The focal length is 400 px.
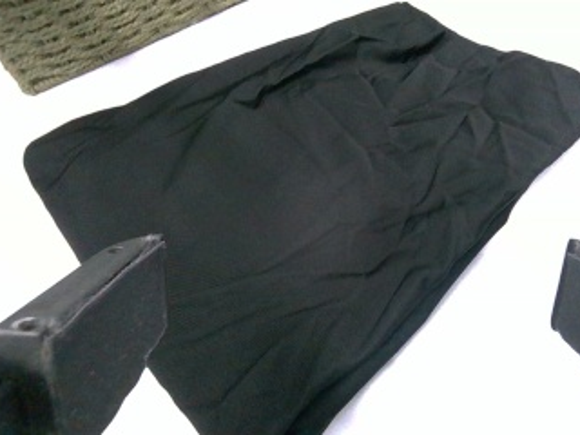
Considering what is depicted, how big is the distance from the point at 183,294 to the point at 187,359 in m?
0.028

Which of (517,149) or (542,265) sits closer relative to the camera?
(542,265)

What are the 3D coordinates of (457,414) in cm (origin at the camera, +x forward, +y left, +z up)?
(12.8, -5.7, -6.6)

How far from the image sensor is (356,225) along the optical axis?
6.94 inches

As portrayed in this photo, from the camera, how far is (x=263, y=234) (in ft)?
0.603

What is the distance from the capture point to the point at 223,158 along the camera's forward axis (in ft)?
0.708

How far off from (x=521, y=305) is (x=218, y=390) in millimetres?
119

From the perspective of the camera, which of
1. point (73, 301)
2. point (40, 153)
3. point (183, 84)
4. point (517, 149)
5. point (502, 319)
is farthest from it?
point (183, 84)

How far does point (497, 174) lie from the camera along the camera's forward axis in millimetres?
175

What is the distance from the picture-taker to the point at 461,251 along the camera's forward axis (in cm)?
15.5

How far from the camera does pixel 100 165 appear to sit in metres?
0.223

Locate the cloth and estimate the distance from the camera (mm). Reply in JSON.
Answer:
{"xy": [327, 198], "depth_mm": 189}

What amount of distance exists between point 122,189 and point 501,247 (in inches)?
7.36

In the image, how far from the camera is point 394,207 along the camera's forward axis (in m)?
0.177

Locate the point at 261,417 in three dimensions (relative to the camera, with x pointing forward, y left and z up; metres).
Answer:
(0.137, 0.009, -0.069)

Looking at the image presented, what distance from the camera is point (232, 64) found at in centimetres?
26.8

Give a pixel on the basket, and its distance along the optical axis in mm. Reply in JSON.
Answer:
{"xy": [73, 35], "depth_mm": 309}

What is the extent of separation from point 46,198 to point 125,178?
0.043 metres

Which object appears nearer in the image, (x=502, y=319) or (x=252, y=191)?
(x=502, y=319)
